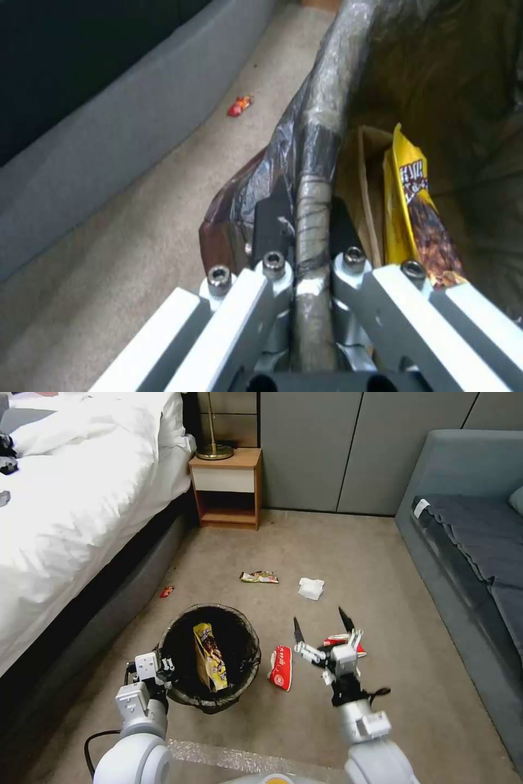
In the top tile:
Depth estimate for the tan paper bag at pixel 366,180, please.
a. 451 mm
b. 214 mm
b
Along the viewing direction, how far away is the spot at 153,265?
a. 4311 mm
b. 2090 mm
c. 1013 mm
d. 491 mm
d
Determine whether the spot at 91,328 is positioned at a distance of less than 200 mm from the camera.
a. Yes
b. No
b
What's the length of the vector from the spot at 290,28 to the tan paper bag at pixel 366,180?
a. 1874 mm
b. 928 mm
b
